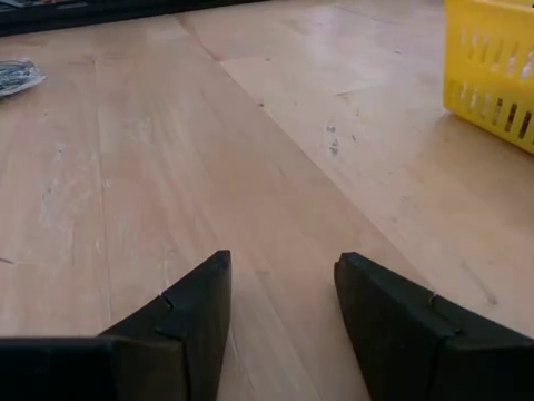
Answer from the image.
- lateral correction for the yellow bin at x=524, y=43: right
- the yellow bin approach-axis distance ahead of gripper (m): 0.057
